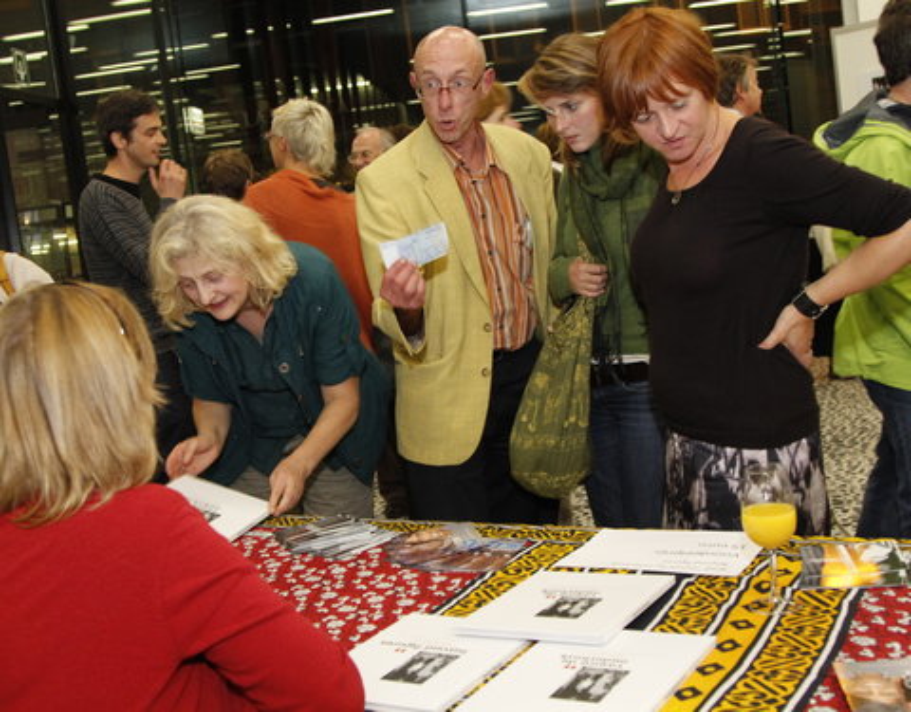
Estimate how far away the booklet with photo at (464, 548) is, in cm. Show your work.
Edges: (385, 545), (524, 549)
Actual size ≈ 25.0 cm
Size in pixels = √((524 − 385)² + (549 − 545)²) = 139 px
Focal length ≈ 1100 px
Distance = focal length × actual size ÷ size in pixels = 1100 × 25.0 ÷ 139 = 197.8 cm
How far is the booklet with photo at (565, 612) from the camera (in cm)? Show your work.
Edges: (458, 628), (674, 577)
Actual size ≈ 32.1 cm
Size in pixels = √((674 − 458)² + (628 − 577)²) = 222 px
Distance = focal length × actual size ÷ size in pixels = 1100 × 32.1 ÷ 222 = 159.1 cm
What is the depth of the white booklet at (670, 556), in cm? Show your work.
Edges: (575, 550), (757, 555)
Actual size ≈ 29.9 cm
Size in pixels = √((757 − 575)² + (555 − 550)²) = 182 px
Distance = focal length × actual size ÷ size in pixels = 1100 × 29.9 ÷ 182 = 180.7 cm
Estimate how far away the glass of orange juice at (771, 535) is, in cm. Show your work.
Edges: (768, 463), (768, 612)
Actual size ≈ 21.2 cm
Size in pixels = 612 − 463 = 149 px
Distance = focal length × actual size ÷ size in pixels = 1100 × 21.2 ÷ 149 = 156.5 cm
